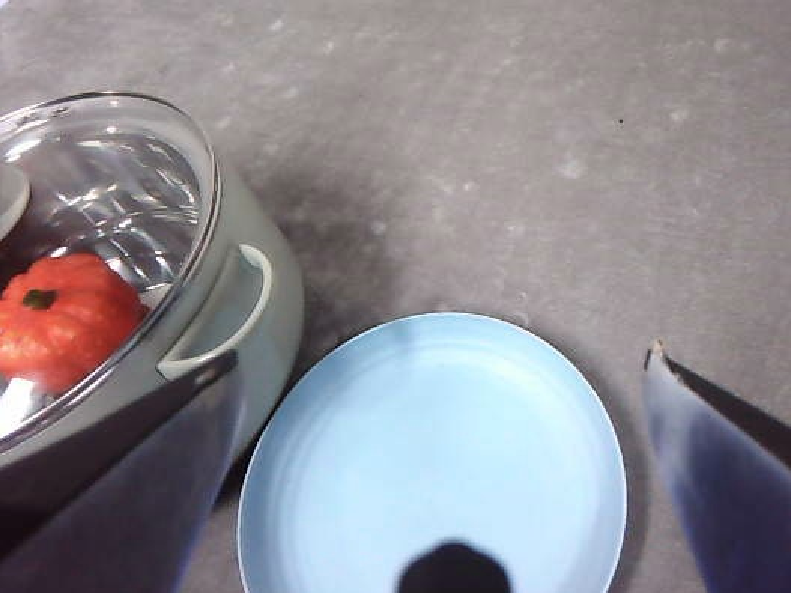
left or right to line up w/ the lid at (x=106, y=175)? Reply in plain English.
It's left for the lid at (x=106, y=175).
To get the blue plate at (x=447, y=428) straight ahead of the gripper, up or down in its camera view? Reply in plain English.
The gripper should go down.
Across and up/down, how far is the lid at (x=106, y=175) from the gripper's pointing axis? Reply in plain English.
Go 8.3 in left and 1.8 in down.
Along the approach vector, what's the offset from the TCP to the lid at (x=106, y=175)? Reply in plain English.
Estimated 11.8 in.
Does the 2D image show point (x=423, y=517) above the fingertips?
No.
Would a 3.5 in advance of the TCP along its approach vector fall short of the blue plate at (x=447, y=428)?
Yes
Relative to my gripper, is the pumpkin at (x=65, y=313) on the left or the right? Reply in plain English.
Going by the photo, left.
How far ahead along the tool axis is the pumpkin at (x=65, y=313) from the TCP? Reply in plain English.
The pumpkin at (x=65, y=313): 8.2 in.
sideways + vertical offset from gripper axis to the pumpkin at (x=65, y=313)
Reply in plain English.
Move 7.9 in left and 3.8 in down.
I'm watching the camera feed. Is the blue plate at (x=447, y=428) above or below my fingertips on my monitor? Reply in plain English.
The blue plate at (x=447, y=428) appears below the fingertips in the image.
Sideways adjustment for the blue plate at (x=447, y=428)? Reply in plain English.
0.1 in right.
